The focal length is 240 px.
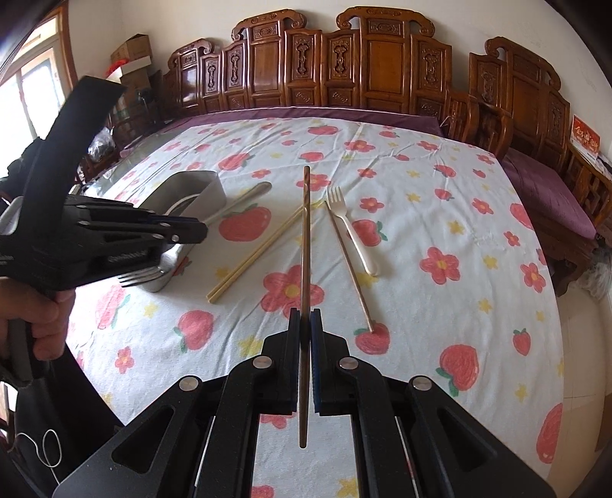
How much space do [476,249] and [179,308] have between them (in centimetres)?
39.0

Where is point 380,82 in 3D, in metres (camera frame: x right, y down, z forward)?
(0.391, -0.900, 0.918)

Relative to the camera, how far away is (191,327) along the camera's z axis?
231 mm

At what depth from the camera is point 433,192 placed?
1.133ft

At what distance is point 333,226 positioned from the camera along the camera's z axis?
309 millimetres

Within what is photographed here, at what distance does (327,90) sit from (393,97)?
36.2 centimetres

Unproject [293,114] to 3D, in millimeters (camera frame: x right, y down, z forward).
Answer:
(-57, -720, 1024)

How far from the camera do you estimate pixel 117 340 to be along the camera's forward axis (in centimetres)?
22.0

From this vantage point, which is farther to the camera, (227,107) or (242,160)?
(227,107)

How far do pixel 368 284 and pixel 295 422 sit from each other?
0.520 ft

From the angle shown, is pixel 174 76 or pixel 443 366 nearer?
pixel 443 366

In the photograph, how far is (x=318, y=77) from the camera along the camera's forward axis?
101.8 centimetres

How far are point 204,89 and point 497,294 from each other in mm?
1917

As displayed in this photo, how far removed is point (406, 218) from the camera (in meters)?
0.31

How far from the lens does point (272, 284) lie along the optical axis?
10.21 inches

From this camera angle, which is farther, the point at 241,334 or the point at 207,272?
the point at 207,272

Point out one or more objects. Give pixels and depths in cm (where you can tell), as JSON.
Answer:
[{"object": "pale chopsticks", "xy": [255, 255], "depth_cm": 28.6}, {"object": "brown chopstick", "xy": [305, 245]}, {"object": "white plastic fork", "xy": [352, 234], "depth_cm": 28.9}]

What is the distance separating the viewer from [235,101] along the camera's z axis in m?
1.27
